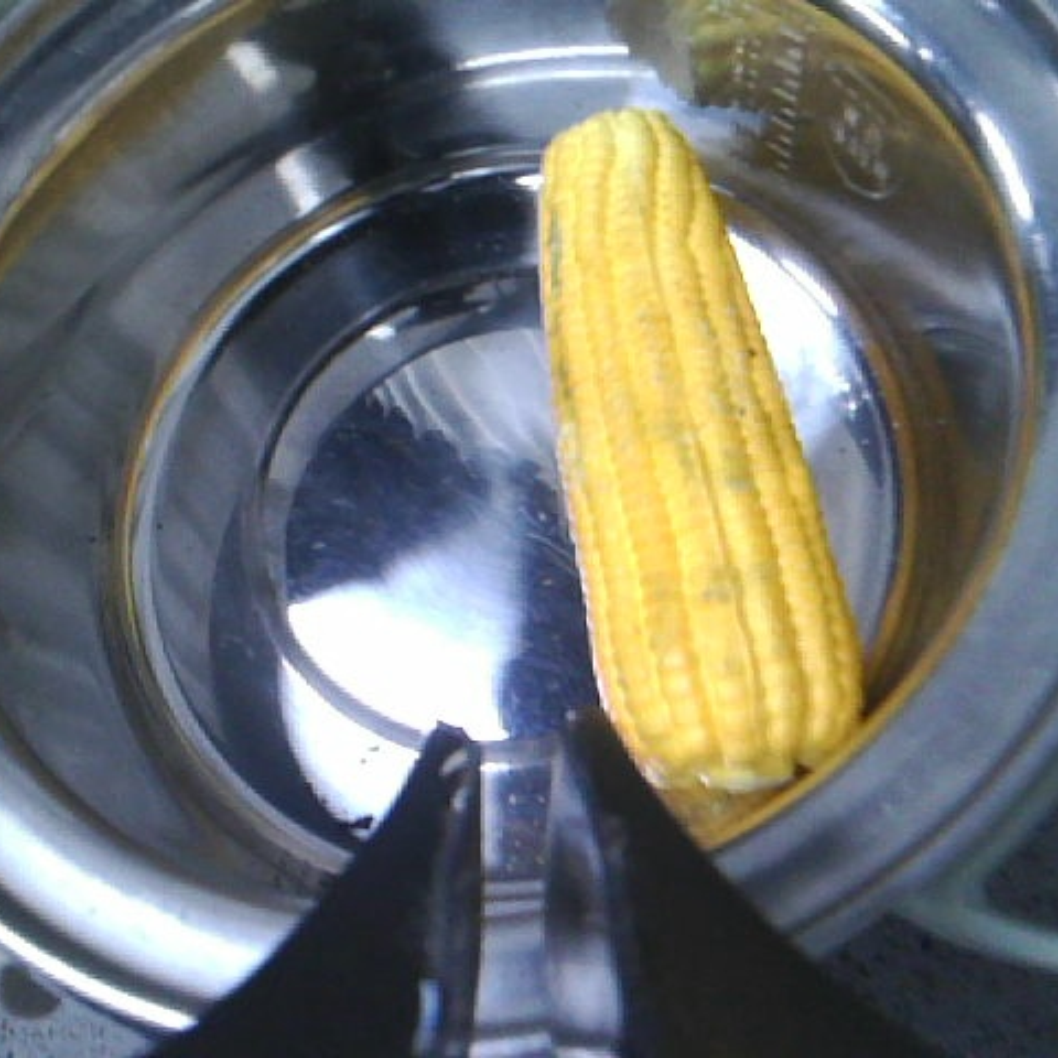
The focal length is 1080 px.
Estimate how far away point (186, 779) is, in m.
0.240
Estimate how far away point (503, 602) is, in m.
0.267
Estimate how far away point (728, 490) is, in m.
0.188
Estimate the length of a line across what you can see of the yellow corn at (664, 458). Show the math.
Actual span ≈ 4.4 cm
Edges: (564, 487), (793, 421)
Apparent span = sqrt((793 - 564)^2 + (487 - 421)^2) = 238 px
